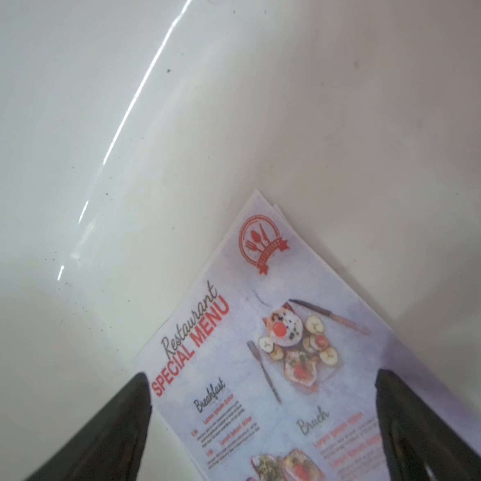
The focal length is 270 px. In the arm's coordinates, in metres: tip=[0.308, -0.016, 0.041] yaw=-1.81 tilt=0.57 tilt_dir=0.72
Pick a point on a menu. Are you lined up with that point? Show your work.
Menu: pixel (261, 362)
Where the gripper would land: (297, 348)
Error right in the image ≈ -0.017 m
Error up in the image ≈ -0.011 m
Image right, in the arm's axes = (cos(yaw), sin(yaw)) = (cos(-1.81), sin(-1.81)) = (-0.237, -0.972)
Image up, in the arm's axes = (-sin(yaw), cos(yaw)) = (0.972, -0.237)
Move = error right × image right + error up × image up = -0.017 × (-0.237, -0.972) + (-0.011) × (0.972, -0.237) = (-0.007, 0.019) m
Target = tip + move = (0.308, -0.016) + (-0.007, 0.019) = (0.301, 0.003) m
Length of the move = √((-0.007)² + 0.019²) = 0.02025 m
Lined up (within 0.02 m)? 0.02025 ≥ 0.02, so no
